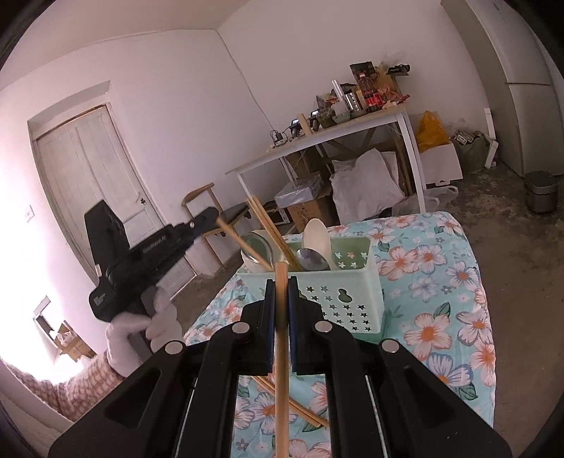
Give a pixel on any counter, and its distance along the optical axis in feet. (440,282), 0.8 feet
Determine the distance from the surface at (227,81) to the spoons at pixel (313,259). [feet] 8.9 feet.
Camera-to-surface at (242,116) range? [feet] 7.3 feet.
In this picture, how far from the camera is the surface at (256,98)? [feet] 7.8 feet.
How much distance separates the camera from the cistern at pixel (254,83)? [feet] Cistern not visible.
